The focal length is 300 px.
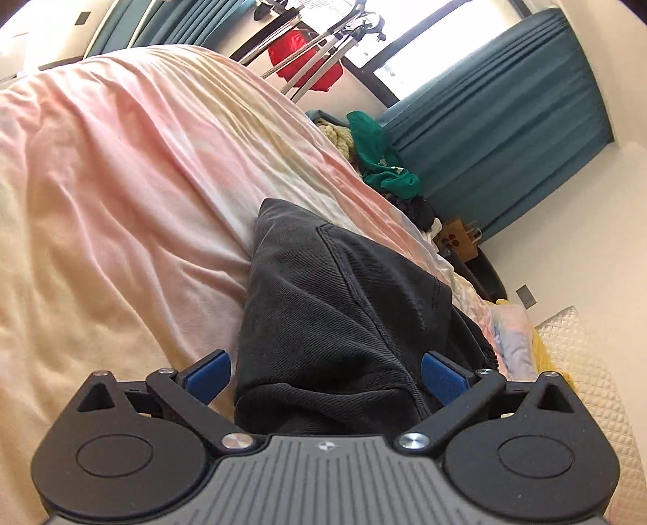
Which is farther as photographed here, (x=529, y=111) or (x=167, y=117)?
(x=529, y=111)

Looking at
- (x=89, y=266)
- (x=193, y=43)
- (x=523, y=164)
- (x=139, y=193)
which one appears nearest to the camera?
(x=89, y=266)

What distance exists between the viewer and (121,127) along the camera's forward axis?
0.719 feet

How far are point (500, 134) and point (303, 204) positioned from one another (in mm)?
1877

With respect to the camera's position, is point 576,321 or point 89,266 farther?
point 576,321

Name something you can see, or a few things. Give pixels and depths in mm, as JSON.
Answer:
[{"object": "brown paper bag", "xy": [459, 240], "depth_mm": 1918}]

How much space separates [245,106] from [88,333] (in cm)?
49.3

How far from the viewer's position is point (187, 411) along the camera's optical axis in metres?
0.071

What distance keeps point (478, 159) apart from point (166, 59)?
1943mm

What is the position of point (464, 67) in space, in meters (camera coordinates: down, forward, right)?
(-1.276, 1.321, 0.812)

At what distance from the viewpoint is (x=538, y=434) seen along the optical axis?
0.173 feet

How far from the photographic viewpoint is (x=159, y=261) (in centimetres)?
19.8

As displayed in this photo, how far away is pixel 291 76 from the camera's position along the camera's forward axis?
44.52 inches

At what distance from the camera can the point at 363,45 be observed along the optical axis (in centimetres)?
145.4

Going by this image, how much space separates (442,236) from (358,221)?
1.538m

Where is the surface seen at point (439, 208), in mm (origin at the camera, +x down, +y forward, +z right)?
(-529, 2052, 817)

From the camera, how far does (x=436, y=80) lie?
141.5cm

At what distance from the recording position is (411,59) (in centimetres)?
149.3
